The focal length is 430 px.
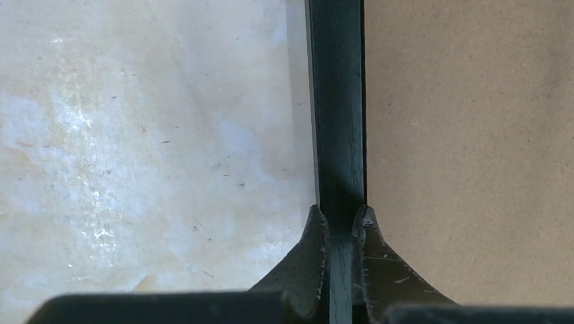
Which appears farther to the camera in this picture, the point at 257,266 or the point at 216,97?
the point at 257,266

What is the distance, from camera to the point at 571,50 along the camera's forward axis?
0.14 m

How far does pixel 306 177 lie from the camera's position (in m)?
0.16

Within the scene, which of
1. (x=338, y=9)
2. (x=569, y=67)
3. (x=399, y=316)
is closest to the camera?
(x=399, y=316)

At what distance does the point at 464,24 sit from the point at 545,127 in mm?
52

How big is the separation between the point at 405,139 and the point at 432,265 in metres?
0.06

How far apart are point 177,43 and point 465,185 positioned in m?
0.11

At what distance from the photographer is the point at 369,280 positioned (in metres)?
0.08

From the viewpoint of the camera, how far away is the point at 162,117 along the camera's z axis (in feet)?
0.48

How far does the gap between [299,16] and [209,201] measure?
2.78 inches

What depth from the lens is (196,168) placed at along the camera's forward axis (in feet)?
0.50

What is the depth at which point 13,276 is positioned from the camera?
163 millimetres

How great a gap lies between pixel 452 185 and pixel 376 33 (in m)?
0.06

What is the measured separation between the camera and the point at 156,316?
0.115ft

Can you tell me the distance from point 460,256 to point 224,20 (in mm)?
125

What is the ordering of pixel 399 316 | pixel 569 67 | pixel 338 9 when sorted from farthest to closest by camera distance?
pixel 569 67
pixel 338 9
pixel 399 316

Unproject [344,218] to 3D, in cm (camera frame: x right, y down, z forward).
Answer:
(1.8, 1.7, 13.0)

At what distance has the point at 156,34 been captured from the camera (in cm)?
13.8

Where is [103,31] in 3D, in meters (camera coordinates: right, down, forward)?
(-0.055, -0.040, 0.138)

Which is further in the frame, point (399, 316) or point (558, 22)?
point (558, 22)

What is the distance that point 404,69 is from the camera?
0.14 metres

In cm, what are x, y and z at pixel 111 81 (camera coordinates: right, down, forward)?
(-5.4, -2.5, 14.3)

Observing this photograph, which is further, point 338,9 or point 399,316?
point 338,9
